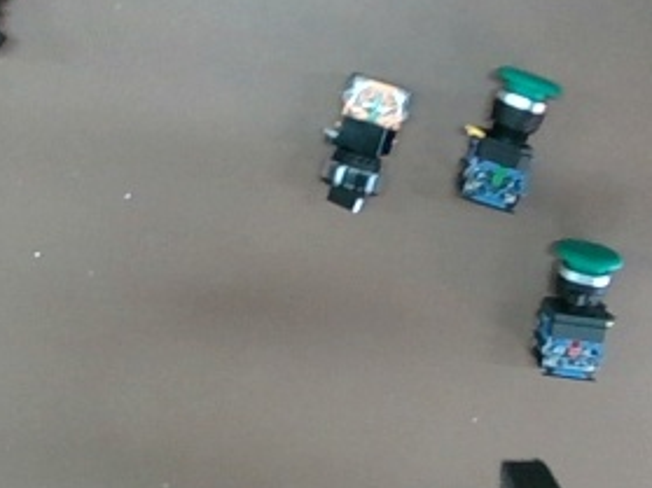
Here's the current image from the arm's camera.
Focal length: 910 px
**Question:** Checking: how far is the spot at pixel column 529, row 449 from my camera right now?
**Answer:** 0.584m

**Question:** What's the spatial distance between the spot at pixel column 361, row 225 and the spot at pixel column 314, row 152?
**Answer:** 0.052m

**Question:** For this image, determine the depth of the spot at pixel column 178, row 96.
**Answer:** 0.522m

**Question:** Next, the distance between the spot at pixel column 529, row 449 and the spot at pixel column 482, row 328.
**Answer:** 0.087m

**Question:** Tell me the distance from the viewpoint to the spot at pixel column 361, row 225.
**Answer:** 0.544m

